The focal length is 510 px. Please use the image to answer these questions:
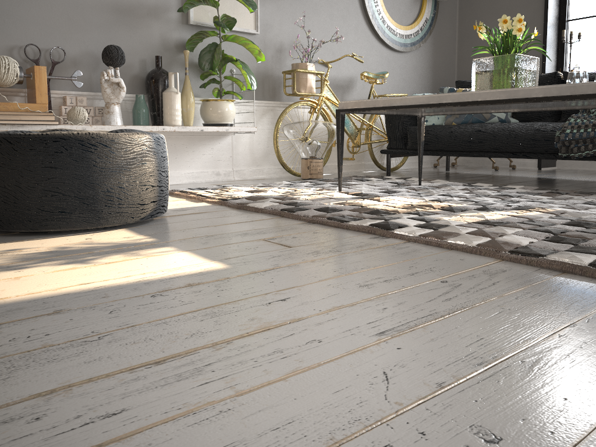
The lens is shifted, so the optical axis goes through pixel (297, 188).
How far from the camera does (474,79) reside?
2419mm

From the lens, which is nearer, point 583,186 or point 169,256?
point 169,256

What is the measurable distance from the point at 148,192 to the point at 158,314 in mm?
1004

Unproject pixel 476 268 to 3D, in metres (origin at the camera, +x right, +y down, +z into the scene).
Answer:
(0.44, 0.20, 1.26)

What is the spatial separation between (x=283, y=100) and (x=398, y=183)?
129 centimetres

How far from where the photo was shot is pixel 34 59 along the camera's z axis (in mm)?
2924

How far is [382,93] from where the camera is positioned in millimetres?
4829

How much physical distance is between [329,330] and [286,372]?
168 mm

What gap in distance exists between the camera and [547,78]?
3.73 metres

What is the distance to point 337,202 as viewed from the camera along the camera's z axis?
7.78 feet

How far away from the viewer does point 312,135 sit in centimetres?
360

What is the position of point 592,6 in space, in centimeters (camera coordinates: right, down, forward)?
(1869, -1154, 3272)

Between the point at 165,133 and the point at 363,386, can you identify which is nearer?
the point at 363,386

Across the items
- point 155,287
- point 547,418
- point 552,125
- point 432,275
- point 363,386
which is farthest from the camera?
point 552,125

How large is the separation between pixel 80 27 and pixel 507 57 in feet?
7.93

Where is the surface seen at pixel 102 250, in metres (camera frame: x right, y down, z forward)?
(-0.56, 0.18, 1.47)

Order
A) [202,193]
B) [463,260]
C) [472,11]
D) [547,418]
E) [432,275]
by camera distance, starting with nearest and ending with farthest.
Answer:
[547,418] < [432,275] < [463,260] < [202,193] < [472,11]

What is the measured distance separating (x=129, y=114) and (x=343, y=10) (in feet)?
7.01

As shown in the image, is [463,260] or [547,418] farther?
[463,260]

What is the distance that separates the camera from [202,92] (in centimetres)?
365

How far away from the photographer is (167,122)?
321cm

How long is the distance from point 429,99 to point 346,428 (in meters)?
1.93

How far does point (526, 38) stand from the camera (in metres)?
2.37
